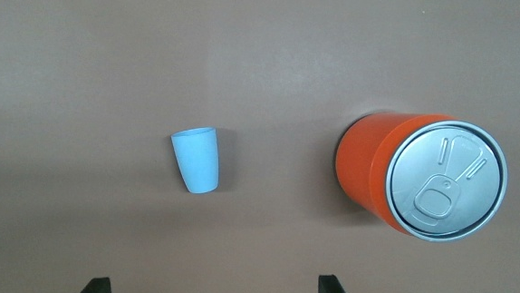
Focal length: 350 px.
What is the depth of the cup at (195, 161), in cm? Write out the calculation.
Real size ≈ 7.6 cm
Endpoints: (177, 165), (220, 156)
Size in pixels = √((220 − 177)² + (165 − 156)²) = 44 px
Depth = focal length × real size / size in pixels = 350 × 7.6 / 44 = 60.5 cm
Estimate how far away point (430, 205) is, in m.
0.47
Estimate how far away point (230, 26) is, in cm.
62.4
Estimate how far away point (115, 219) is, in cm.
67.0
